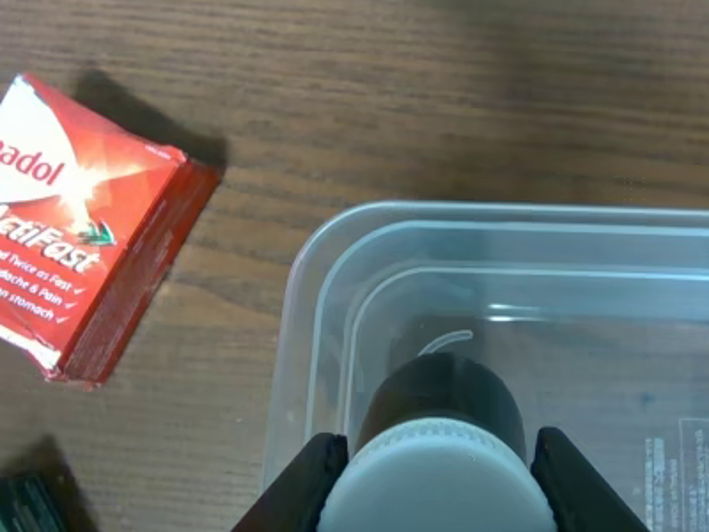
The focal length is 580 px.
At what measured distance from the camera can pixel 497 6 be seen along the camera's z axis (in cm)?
22.4

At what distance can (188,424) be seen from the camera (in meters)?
0.207

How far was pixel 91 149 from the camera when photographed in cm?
19.5

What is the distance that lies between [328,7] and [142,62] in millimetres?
78

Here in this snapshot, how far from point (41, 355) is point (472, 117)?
165mm

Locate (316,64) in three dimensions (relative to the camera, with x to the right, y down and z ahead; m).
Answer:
(-0.014, -0.079, 0.229)

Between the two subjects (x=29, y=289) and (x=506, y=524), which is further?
(x=29, y=289)

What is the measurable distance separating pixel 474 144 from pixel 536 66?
0.041 meters

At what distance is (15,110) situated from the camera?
201mm

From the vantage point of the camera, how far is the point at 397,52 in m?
0.226

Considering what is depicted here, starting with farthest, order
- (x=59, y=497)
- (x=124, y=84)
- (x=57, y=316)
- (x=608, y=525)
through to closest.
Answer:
(x=124, y=84) → (x=59, y=497) → (x=57, y=316) → (x=608, y=525)

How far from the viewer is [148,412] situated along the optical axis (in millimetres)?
209

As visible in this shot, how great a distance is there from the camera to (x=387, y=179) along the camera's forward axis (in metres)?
0.215

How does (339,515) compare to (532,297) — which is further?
(532,297)

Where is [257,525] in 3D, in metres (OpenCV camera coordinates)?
(-0.010, 0.029, 0.066)

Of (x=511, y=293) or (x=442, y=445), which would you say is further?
(x=511, y=293)

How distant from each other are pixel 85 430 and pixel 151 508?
3.6 centimetres

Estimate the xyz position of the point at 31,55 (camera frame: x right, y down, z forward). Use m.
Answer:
(-0.130, -0.085, 0.247)

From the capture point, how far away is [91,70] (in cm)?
24.2

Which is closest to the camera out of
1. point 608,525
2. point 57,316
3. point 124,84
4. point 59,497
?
point 608,525

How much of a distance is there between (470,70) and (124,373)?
0.170 m

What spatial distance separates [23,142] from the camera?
0.196m

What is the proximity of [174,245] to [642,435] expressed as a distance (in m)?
0.175
